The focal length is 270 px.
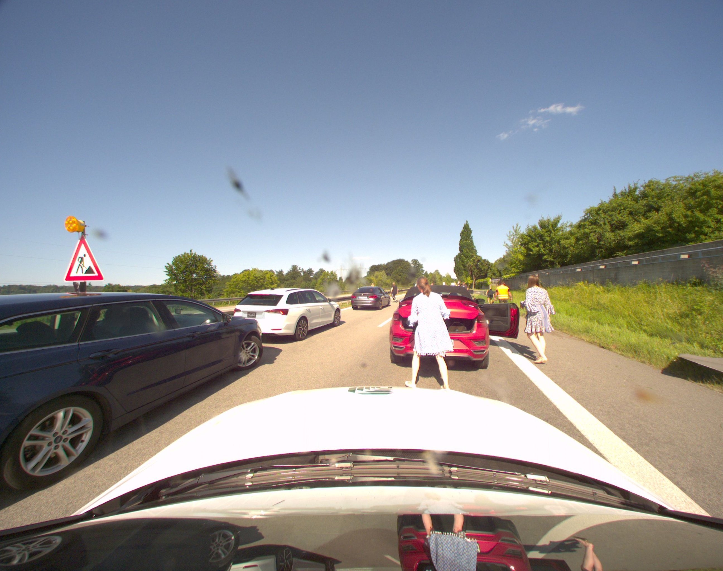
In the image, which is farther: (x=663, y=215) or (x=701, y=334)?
(x=663, y=215)

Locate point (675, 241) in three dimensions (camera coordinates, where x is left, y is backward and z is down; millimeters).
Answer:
(-13716, -12020, -1886)

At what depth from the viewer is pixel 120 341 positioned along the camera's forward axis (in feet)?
8.93

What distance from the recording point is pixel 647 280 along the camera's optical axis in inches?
435

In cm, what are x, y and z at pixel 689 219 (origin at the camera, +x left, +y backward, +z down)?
(-1301, -1090, -257)

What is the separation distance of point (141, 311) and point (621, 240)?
21010mm

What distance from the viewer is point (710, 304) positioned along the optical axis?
7.68m

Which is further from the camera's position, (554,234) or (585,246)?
(554,234)

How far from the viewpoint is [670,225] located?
39.7 feet

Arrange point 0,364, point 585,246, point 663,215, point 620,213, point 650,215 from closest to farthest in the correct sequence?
point 0,364, point 663,215, point 650,215, point 620,213, point 585,246

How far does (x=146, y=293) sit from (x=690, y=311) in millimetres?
12762

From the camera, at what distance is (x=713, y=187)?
34.4 feet

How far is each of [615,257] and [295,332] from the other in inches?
649

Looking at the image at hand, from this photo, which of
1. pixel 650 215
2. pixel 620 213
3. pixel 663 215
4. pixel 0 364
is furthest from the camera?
pixel 620 213

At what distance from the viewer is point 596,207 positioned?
53.1 feet

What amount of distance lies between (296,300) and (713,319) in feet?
36.7

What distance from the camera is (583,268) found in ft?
54.9

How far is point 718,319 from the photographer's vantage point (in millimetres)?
7086

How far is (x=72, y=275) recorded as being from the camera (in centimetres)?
617

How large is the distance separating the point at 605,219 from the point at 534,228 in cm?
928

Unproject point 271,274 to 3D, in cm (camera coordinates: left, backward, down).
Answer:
(1597, -4531, -161)

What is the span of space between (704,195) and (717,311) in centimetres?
707

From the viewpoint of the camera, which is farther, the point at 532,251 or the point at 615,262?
the point at 532,251
